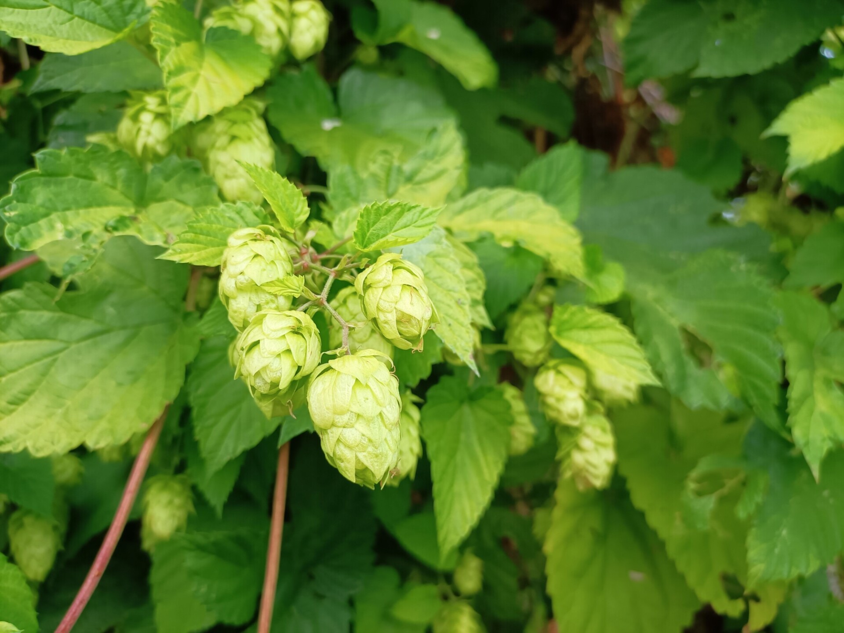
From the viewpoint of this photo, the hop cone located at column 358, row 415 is 0.17 m away.
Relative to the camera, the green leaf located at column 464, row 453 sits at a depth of 0.25 m.
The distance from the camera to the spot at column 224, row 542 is 0.26 m.
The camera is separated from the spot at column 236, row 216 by 0.20 m.
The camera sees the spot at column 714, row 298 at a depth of 0.30 m.
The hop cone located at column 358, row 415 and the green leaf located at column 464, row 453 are 0.10 m apart.
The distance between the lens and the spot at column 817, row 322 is 0.29 m.
